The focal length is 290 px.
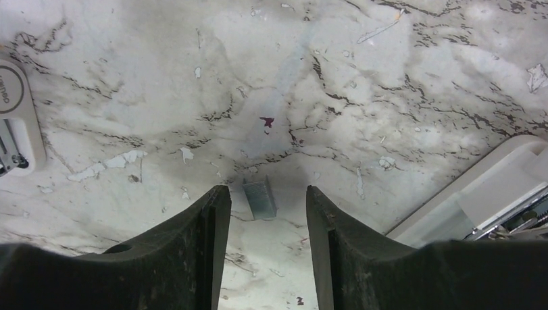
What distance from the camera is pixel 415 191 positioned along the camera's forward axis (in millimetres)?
151

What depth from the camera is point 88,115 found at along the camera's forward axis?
147mm

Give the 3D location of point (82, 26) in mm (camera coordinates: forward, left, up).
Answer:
(125, 82, 55)

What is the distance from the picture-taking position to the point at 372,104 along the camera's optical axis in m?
0.130

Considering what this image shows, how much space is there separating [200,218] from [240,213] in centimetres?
7.1

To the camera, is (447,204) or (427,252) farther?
(447,204)

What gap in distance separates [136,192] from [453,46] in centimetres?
17.3

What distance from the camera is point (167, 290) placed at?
0.066 m

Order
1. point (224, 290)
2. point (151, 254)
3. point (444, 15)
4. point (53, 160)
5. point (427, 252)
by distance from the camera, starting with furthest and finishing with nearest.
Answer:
point (224, 290), point (53, 160), point (444, 15), point (151, 254), point (427, 252)

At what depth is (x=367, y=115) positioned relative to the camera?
5.25 inches

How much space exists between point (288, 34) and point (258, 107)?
35 mm

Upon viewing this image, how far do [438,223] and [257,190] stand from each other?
0.095 meters

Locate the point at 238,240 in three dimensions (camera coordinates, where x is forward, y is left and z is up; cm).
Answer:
(18.0, 2.2, -5.2)

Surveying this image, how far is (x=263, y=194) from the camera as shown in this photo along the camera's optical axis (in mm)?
158

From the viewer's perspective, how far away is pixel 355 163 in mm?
146

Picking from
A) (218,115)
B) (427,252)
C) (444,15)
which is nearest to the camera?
(427,252)

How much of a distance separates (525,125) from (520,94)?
0.052 feet

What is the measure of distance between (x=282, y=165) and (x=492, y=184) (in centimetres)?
9.6

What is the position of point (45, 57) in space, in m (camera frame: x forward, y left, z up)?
(0.133, 0.104, 0.044)

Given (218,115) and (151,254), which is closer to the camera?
(151,254)

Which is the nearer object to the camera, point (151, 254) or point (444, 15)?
point (151, 254)

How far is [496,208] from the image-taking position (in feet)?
0.395

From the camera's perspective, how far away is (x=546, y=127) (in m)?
0.129
